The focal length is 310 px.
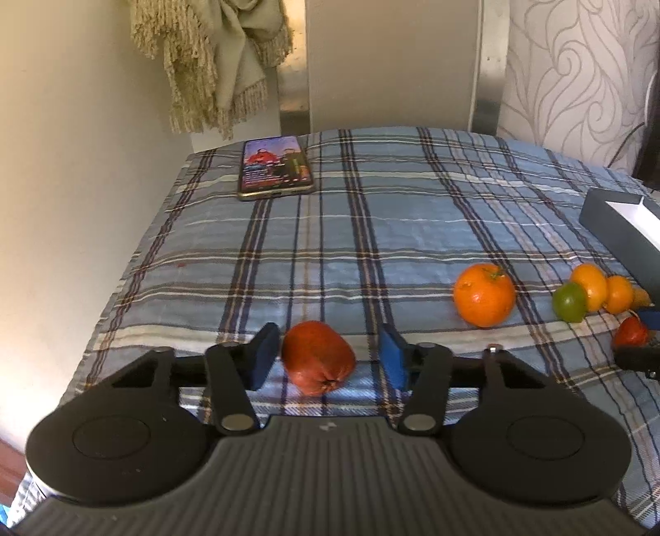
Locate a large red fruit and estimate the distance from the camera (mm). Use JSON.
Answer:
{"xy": [319, 356], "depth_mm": 130}

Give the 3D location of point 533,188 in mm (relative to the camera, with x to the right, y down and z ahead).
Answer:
(257, -90, 320)

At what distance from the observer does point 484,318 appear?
16.0 centimetres

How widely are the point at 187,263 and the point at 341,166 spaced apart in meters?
0.21

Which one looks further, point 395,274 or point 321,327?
point 395,274

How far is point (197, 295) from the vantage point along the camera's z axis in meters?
0.19

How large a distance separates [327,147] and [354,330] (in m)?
0.28

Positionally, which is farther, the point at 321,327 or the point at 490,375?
the point at 321,327

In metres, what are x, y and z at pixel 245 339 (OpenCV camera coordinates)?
(-0.048, 0.046, 0.167)

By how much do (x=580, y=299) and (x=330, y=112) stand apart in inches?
18.05

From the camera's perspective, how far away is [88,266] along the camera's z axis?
28.5 cm

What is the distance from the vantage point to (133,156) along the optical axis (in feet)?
1.12

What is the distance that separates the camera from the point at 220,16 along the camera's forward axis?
27.3 centimetres

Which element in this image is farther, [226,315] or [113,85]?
[113,85]

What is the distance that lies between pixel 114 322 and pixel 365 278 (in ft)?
0.61

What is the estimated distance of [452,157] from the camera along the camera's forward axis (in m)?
0.36

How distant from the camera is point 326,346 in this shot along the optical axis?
13.3 centimetres

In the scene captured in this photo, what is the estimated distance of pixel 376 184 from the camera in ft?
1.02

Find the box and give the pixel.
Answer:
(610,222)

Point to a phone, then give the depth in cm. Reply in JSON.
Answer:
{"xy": [274, 166], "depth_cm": 33.3}
